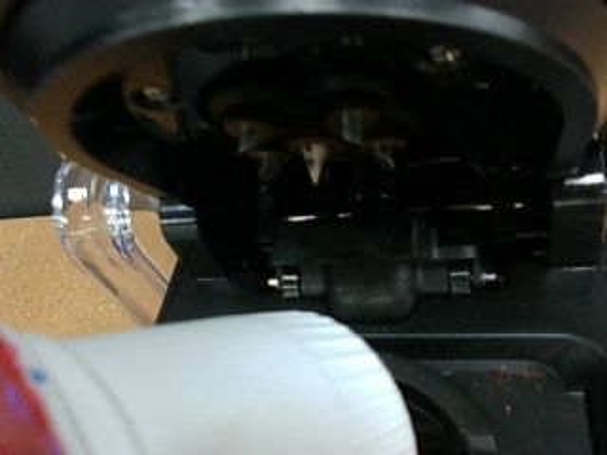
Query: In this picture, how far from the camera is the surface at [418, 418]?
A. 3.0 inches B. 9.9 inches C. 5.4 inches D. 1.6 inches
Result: C. 5.4 inches
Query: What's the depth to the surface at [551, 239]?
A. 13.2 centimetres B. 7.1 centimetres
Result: A. 13.2 centimetres
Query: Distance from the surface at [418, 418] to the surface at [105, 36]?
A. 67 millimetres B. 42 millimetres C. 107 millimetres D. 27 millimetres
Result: C. 107 millimetres
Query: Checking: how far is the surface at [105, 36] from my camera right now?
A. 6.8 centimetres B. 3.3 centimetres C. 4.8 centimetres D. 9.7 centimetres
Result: A. 6.8 centimetres
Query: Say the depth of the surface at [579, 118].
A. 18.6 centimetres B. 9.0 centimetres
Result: B. 9.0 centimetres
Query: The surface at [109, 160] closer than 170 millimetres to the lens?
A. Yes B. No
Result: A. Yes
